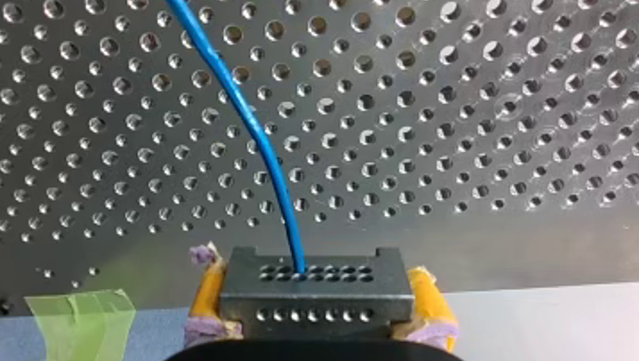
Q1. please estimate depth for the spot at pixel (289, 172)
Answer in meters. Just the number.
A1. 0.295

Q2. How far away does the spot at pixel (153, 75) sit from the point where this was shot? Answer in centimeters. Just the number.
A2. 26.6

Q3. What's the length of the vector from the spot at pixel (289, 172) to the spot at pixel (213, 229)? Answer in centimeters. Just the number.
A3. 6.2

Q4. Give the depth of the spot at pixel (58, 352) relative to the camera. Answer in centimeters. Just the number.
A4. 36.9

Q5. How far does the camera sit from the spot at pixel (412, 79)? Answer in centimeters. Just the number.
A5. 26.5

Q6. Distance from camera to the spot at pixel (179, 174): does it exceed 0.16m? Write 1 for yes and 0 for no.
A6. 1

